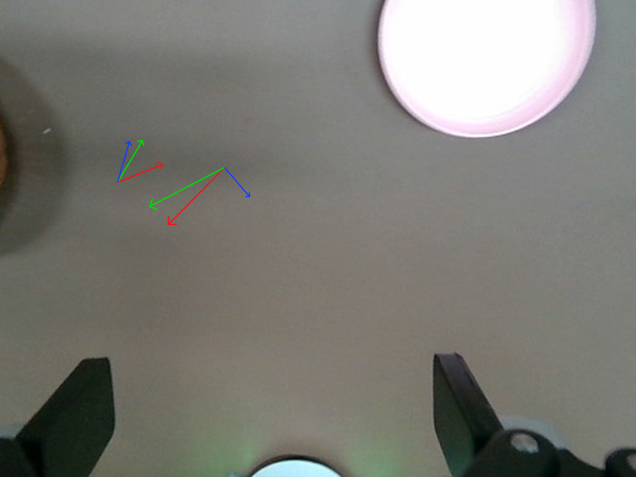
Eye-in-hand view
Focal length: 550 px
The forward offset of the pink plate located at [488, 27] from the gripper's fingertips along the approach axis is thirty-eight centimetres.
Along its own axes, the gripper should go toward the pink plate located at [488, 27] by nineteen centimetres right and fifteen centimetres up.
